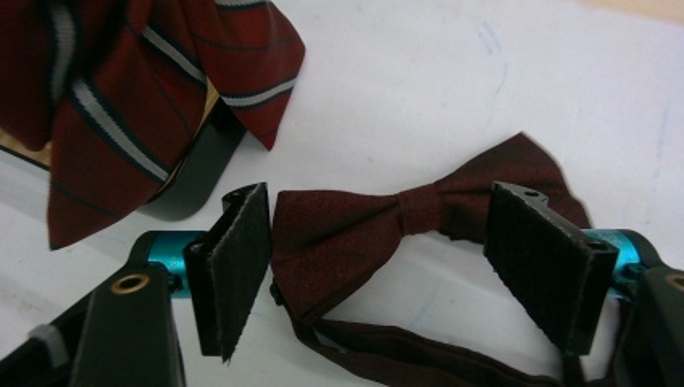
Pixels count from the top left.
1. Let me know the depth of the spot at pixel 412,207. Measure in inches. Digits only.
5.3
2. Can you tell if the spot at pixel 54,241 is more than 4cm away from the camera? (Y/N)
Y
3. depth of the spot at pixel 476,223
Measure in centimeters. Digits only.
13.2
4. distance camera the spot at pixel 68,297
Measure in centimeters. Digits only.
15.6
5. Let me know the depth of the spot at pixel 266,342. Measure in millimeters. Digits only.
141
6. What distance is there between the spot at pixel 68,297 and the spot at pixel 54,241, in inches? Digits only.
3.1
